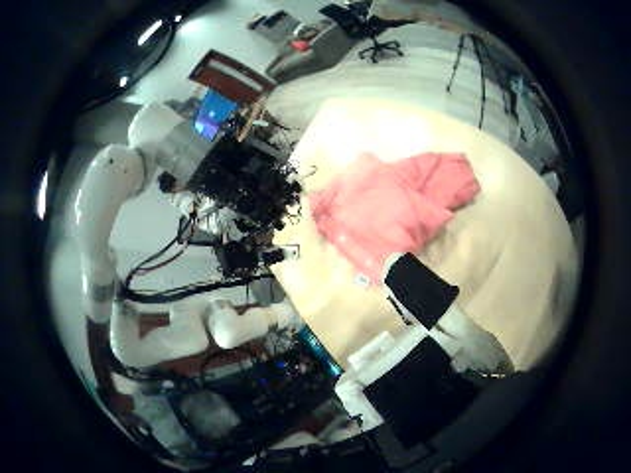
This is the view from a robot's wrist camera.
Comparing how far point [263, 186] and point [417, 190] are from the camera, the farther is point [417, 190].
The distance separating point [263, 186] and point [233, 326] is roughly thirty-six centimetres.
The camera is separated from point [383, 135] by thirty-six centimetres.
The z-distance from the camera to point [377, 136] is thirty-seven centimetres.
